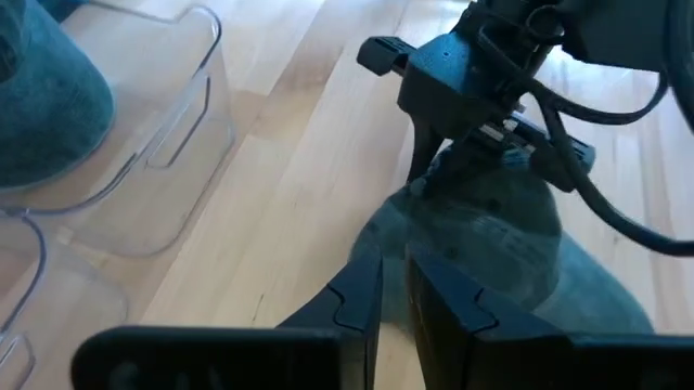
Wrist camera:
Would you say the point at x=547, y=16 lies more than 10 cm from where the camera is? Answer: yes
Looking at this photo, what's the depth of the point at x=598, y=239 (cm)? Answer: roughly 31.4 cm
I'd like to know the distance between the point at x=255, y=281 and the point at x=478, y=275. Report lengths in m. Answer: roughly 0.168 m
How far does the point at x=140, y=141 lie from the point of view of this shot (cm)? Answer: roughly 31.6 cm
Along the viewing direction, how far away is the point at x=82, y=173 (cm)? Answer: roughly 29.6 cm
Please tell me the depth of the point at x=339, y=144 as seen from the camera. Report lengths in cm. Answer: roughly 33.7 cm
